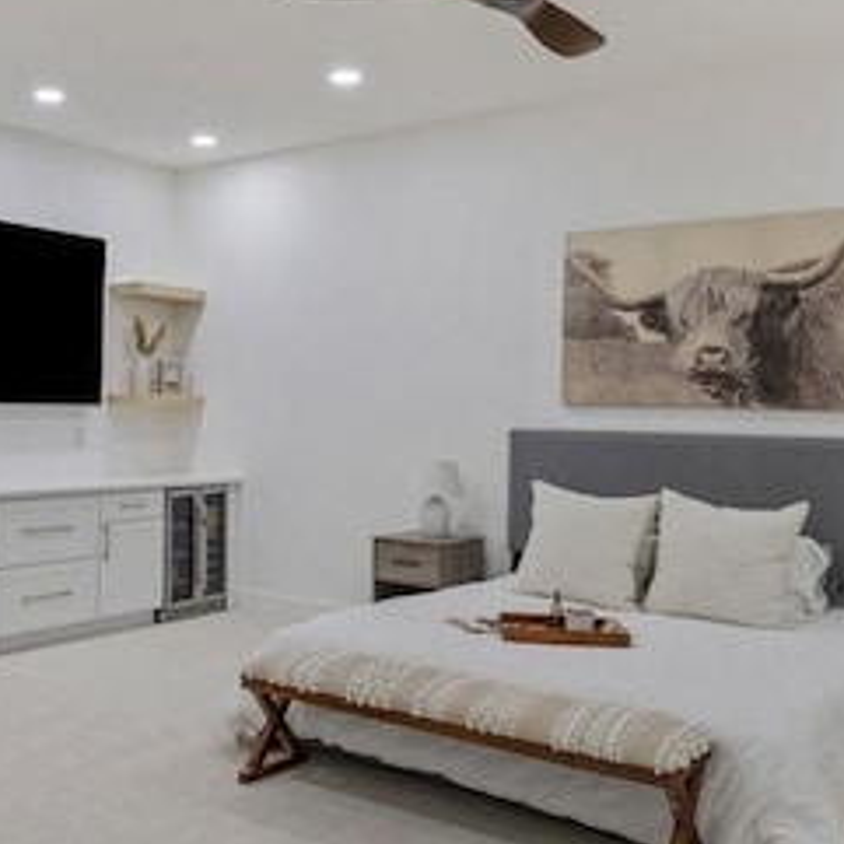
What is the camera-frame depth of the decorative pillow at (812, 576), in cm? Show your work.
Edges: (814, 538), (808, 619)
Actual span across the line of sight: about 30.9 cm
Apparent span = sqrt((814 - 808)^2 + (619 - 538)^2) = 81 px
Focal length: about 1100 px
Distance = focal length * actual span / apparent span = 1100 * 30.9 / 81 = 419.6 cm
